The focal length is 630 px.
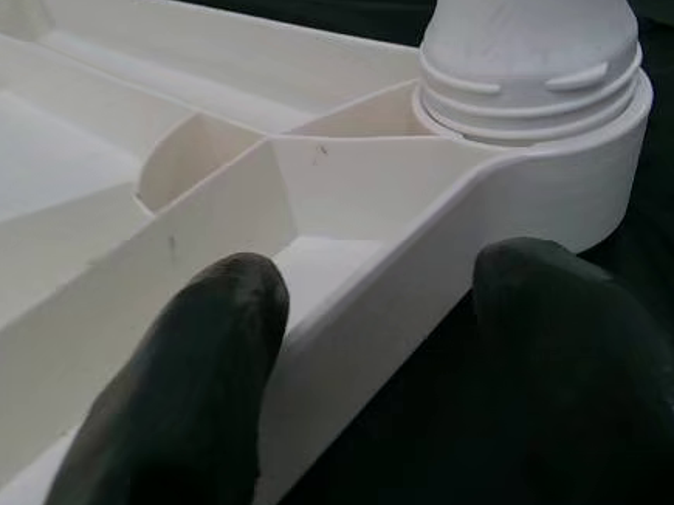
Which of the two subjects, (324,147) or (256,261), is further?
(324,147)

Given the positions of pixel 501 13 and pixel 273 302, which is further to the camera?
pixel 501 13

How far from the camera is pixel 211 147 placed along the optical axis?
0.183 meters

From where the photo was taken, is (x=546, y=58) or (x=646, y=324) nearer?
(x=646, y=324)

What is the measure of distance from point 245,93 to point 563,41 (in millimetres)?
139

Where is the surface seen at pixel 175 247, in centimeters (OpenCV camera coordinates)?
(-3.6, -0.1, 14.0)

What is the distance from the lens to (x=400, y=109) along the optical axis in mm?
168

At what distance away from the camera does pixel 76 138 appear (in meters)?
0.259

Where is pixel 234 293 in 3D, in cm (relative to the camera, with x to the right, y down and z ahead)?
(-1.3, 0.5, 7.9)

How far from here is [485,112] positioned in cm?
13.8

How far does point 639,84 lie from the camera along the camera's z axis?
14.4 cm

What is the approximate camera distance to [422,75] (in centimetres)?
15.0

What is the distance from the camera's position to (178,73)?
272 millimetres

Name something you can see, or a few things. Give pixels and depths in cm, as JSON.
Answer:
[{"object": "rim wall", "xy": [344, 310], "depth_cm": 10.4}]

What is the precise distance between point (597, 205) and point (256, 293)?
94 mm

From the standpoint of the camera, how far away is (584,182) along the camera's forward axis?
0.137m

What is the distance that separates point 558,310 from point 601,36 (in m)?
0.083

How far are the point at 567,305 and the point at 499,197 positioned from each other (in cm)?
6.0
